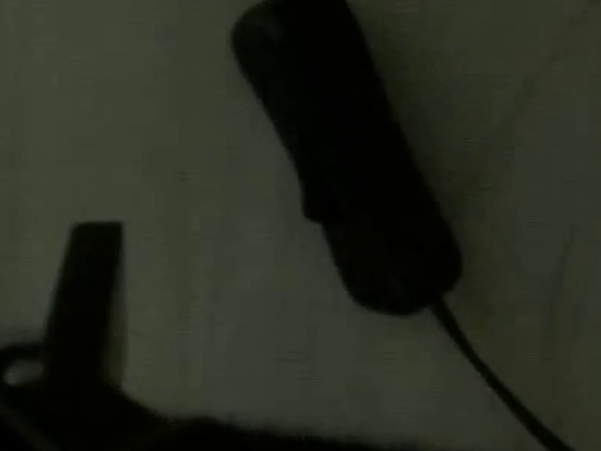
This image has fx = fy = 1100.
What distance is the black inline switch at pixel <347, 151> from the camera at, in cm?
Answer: 18.1 cm
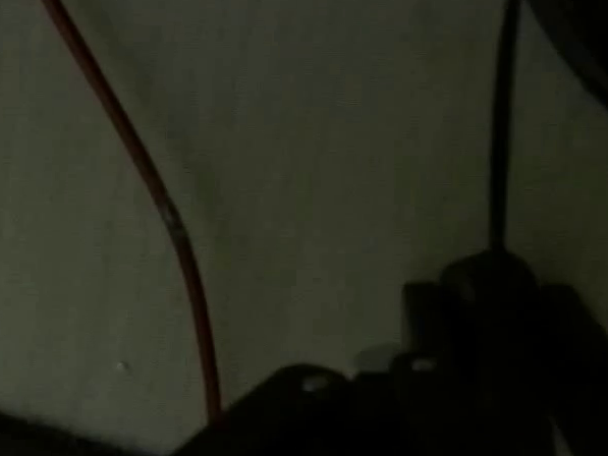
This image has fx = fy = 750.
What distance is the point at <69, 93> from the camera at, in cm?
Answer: 15.8 cm
